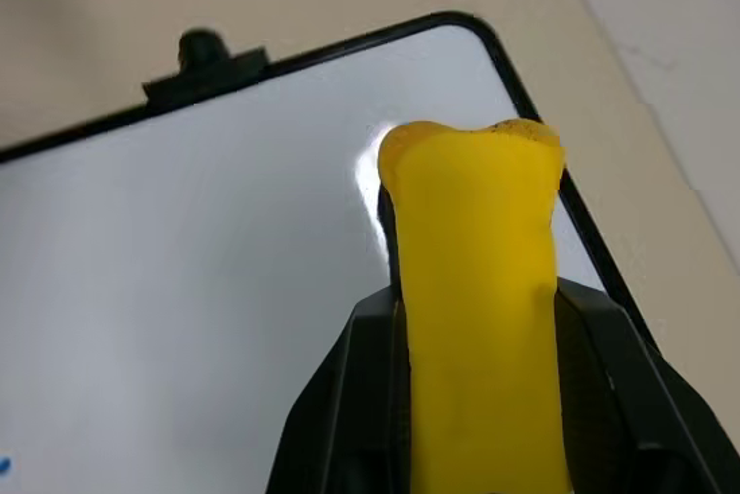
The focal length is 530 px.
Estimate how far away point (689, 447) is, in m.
0.062
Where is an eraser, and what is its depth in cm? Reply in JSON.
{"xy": [478, 321], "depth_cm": 8.7}
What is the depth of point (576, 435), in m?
0.079
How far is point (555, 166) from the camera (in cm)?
9.9
